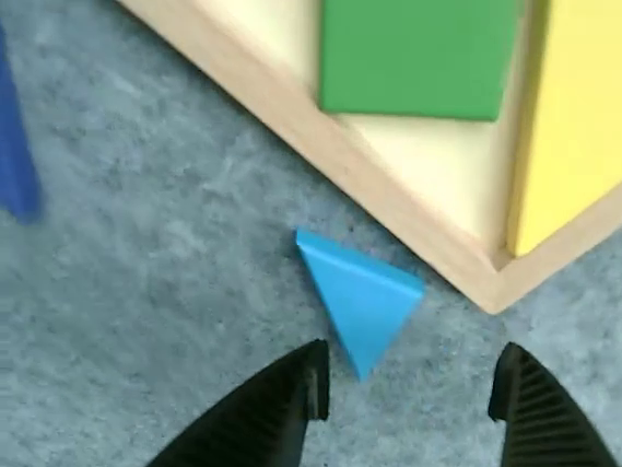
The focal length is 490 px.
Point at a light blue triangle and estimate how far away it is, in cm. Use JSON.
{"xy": [362, 289], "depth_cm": 11.8}
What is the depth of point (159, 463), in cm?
8.0
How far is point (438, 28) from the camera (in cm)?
8.7
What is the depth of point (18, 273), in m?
0.132
